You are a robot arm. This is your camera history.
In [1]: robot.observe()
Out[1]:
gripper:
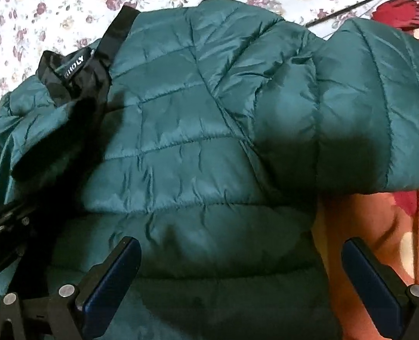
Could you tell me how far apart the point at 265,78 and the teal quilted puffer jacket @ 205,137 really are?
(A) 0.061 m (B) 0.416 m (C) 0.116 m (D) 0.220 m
A

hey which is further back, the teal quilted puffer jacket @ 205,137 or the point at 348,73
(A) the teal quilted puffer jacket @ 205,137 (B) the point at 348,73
A

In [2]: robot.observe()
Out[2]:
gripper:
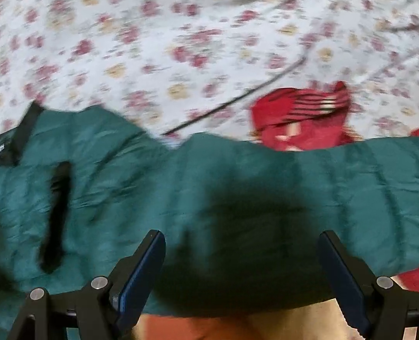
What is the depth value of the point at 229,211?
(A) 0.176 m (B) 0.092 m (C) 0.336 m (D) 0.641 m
A

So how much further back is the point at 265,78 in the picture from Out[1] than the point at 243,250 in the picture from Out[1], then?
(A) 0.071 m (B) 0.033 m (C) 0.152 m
B

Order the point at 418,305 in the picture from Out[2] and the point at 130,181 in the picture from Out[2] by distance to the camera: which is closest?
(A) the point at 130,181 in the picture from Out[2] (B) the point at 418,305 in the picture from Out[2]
B

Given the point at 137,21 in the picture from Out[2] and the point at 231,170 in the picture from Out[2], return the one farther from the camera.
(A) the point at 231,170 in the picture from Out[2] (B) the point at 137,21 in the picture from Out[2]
B

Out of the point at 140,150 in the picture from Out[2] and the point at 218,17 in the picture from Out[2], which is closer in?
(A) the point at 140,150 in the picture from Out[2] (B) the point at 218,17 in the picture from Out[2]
A

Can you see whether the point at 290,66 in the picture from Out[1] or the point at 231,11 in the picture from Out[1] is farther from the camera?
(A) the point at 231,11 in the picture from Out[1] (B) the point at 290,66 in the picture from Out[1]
A

